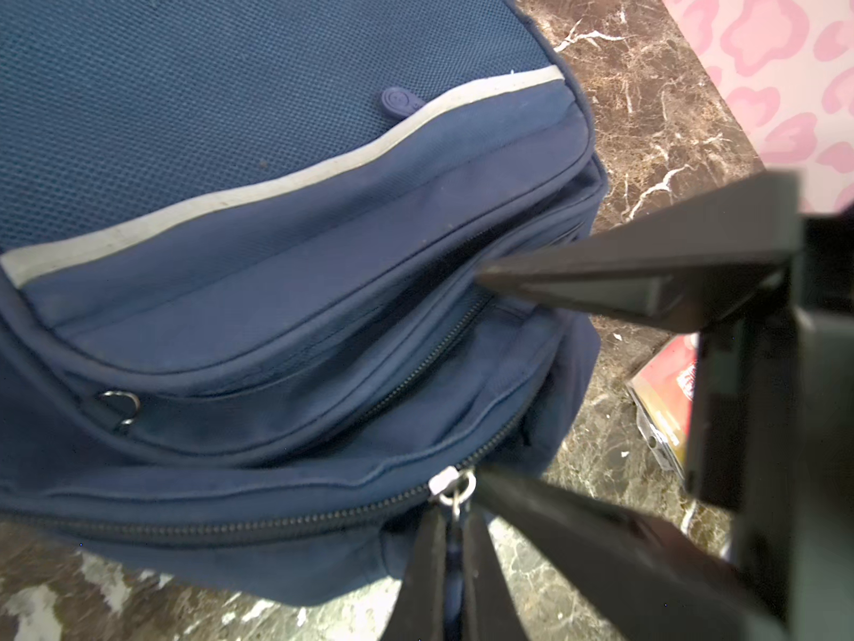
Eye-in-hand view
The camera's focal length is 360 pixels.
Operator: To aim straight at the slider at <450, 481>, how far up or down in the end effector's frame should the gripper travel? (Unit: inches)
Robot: 0.6 inches up
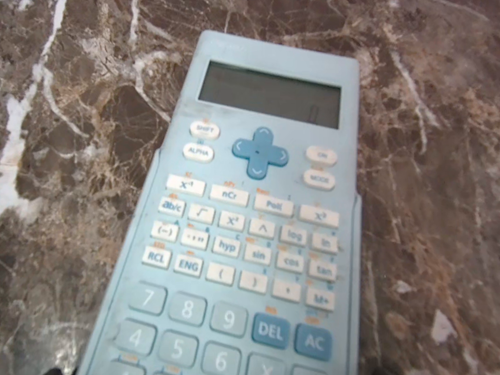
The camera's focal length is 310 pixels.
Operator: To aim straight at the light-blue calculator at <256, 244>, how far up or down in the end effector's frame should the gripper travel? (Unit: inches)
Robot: 1.2 inches up
